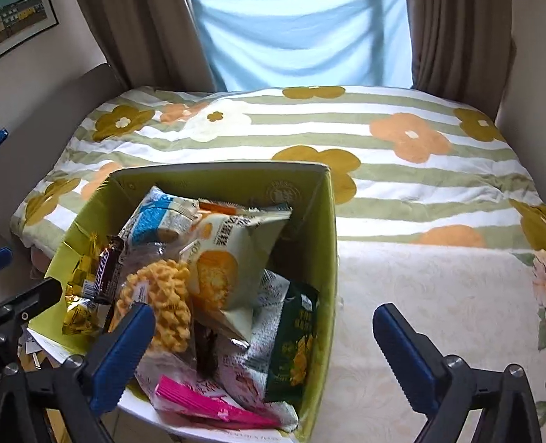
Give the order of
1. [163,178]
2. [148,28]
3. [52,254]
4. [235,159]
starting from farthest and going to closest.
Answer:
[148,28] → [235,159] → [52,254] → [163,178]

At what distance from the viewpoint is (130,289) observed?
0.643ft

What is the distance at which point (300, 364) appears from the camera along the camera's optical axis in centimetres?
18.1

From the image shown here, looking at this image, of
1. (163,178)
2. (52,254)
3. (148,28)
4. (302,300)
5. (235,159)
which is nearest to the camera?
(302,300)

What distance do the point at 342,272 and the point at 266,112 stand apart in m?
0.82

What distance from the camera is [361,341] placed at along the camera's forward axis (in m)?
0.26

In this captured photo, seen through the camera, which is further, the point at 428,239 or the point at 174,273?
the point at 428,239

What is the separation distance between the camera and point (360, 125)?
830 mm

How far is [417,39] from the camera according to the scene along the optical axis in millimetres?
837

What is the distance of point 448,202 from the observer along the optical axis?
589mm

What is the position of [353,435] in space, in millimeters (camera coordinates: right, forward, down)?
(86, 191, 219)

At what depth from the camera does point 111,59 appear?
1.05 meters

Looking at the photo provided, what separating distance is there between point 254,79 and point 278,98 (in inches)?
18.28

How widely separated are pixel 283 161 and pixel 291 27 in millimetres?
1236

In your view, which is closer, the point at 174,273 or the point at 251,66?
the point at 174,273

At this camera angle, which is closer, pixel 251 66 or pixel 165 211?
pixel 165 211

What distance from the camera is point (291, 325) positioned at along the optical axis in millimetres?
198

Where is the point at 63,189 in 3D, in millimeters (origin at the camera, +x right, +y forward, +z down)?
(-733, 692, -124)

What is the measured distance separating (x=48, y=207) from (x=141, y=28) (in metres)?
1.07

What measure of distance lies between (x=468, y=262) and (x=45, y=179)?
135.4cm

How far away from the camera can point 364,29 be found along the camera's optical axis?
99.9cm

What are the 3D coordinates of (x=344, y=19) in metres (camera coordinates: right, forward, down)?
(0.369, 0.978, -1.019)
